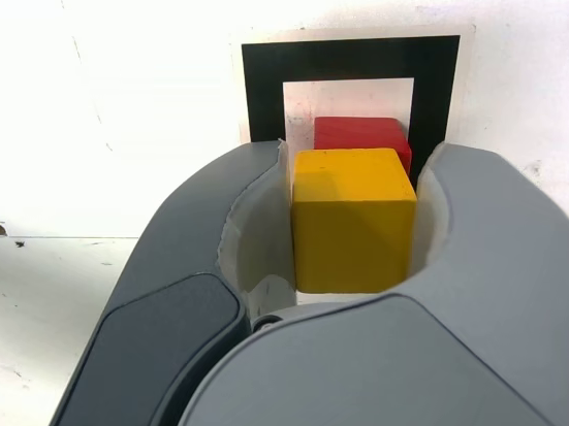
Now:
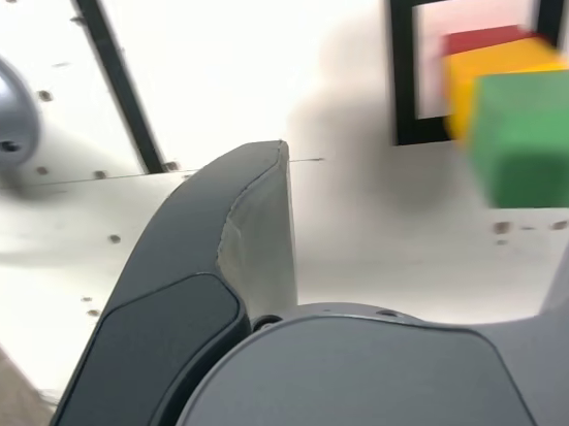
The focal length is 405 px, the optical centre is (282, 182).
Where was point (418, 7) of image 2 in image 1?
[284, 84]
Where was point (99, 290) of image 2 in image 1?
out of view
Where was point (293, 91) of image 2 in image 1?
[134, 160]
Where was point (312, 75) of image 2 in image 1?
[156, 145]
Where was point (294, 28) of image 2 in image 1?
[131, 87]
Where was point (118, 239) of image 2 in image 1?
out of view
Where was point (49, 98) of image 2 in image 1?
out of view
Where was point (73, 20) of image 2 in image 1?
out of view
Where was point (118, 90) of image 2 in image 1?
out of view
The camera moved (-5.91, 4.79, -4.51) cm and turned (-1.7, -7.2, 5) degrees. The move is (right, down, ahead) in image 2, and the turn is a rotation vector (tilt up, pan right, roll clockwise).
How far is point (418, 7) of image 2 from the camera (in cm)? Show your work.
Same point in image 1: (284, 84)
Lens distortion: small
Without the rotation = (284, 84) rotated by (1.7, 7.2, -5) degrees = (326, 68)
Shift in x = 326 - 418 = -92 px
Pixels from centre = 326 - 282 = 44 px
Depth = (focal length × move right - pixels from centre × move ahead) / shift = (405 × (-5.91) - 44 × (-4.51)) / (-92) = (-2393.55 - (-198.44)) / (-92) = -2195.11 / (-92) = 23.9 cm
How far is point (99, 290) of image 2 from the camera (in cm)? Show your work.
Same point in image 1: out of view, so can't triangulate
Estimated depth ≈ 40.3 cm
